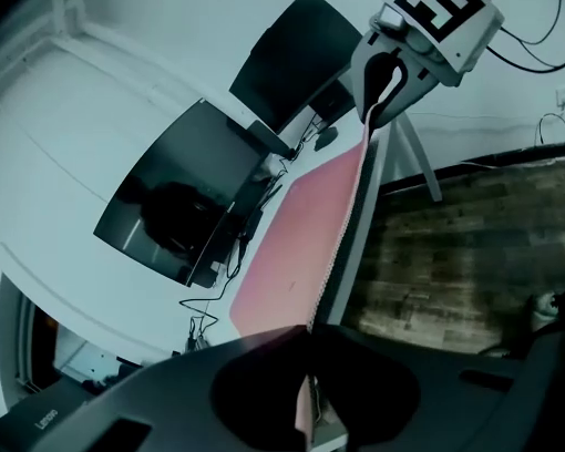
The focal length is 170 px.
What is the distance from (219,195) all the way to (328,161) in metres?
0.392

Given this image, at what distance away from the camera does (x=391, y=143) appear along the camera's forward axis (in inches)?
33.44

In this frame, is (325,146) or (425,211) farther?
(425,211)

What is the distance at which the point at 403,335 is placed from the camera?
588 millimetres

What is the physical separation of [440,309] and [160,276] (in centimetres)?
128.4

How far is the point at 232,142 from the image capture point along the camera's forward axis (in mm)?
638

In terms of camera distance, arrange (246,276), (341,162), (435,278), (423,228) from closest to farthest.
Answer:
(341,162)
(246,276)
(435,278)
(423,228)

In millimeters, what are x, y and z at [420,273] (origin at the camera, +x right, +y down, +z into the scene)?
(734, 240, 689)

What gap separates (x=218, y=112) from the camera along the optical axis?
0.619 m

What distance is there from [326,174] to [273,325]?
0.331m

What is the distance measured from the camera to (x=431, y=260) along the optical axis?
667mm

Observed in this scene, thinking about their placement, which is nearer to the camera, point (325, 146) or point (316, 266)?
point (316, 266)

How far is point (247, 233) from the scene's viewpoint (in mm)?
587

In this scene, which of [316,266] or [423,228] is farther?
[423,228]

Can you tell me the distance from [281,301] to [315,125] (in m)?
0.882

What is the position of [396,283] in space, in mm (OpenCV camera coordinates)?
(642, 318, 779)

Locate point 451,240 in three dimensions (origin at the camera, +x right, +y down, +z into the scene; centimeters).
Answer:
(88.4, 5.5, 61.8)

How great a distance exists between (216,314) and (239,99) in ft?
3.014

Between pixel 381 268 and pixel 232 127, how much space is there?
109.6 cm

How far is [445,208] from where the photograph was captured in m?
0.718

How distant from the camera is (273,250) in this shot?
15.01 inches

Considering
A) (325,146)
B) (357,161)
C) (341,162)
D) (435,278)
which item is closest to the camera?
(357,161)

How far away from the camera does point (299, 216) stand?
1.210 feet
